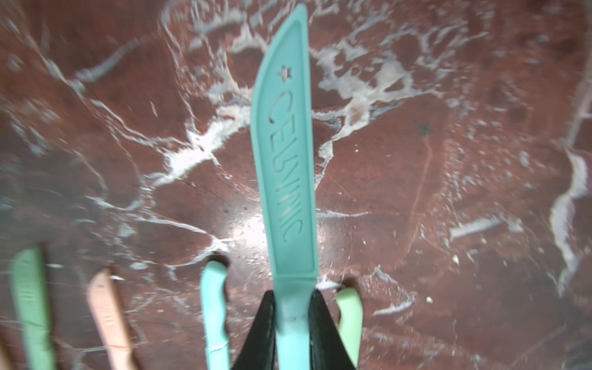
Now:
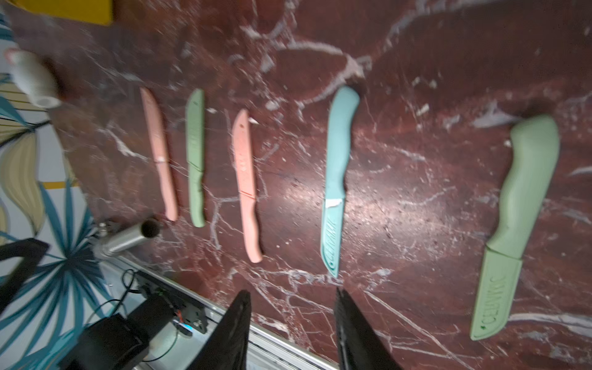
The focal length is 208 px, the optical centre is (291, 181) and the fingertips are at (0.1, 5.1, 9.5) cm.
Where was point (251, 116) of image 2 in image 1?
[113, 274]
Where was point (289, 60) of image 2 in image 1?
[151, 231]
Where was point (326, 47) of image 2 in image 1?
[189, 227]
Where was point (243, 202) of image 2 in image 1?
[113, 354]
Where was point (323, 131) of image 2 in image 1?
[199, 289]
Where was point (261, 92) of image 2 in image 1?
[123, 253]
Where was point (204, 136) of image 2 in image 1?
[46, 290]
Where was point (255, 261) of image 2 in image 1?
out of view
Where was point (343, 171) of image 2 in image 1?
[222, 320]
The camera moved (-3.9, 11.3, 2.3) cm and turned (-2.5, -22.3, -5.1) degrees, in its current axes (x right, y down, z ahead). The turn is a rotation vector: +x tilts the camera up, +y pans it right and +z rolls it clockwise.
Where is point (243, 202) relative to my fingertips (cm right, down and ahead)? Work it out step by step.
Same point in image 1: (113, 354)
Lens distortion: small, but non-square pixels can throw off triangulation
Estimated depth ~ 23.6 cm
Right of the camera ~ -5.4 cm
Down from the camera ~ 2.2 cm
From the fingertips = (right, down, depth) - fingertips = (-5.4, 2.2, 23.6) - (0.1, 5.1, 9.5) = (-5.5, -2.9, 14.1) cm
Between the fingers? no
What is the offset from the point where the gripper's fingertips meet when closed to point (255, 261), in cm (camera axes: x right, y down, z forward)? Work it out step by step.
Same point in image 1: out of view, so can't triangulate
Estimated depth ~ 25.8 cm
Right of the camera ~ -4.4 cm
Down from the camera ~ 9.2 cm
From the fingertips = (right, down, depth) - fingertips = (-4.4, 9.2, 25.8) - (0.1, 5.1, 9.5) = (-4.5, 4.1, 16.3) cm
Between the fingers? no
